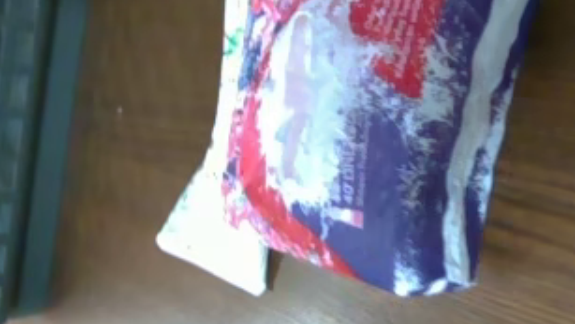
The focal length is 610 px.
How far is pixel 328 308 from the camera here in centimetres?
31.2

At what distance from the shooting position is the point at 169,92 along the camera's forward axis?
0.44 meters

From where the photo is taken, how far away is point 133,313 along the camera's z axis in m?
0.46

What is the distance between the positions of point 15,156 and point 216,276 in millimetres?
242

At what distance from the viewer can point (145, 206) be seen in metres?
0.46

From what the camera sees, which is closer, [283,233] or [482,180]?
[482,180]

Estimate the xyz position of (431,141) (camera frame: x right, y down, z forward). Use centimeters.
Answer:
(5.1, -0.7, 21.2)

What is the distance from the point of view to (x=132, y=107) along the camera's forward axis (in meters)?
0.48

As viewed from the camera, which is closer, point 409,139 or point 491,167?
point 409,139

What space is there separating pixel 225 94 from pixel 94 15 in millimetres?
281

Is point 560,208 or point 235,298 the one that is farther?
point 235,298

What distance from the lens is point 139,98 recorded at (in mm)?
470

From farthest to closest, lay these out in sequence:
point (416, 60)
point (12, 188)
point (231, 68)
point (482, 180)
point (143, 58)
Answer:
point (12, 188) > point (143, 58) > point (231, 68) > point (482, 180) > point (416, 60)

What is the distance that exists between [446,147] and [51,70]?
42.2 centimetres

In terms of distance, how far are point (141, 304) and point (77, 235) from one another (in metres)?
0.12

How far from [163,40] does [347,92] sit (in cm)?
26.1

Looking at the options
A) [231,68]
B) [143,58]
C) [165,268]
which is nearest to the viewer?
[231,68]

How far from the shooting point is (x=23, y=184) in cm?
53.8

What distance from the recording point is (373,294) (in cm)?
29.1

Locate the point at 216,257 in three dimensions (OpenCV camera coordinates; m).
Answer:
(-0.040, 0.054, 0.348)

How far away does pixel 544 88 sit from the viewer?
0.23 metres

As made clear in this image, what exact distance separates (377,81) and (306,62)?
1.28 inches

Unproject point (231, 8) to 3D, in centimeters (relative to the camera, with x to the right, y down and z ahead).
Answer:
(-2.8, -7.8, 31.2)
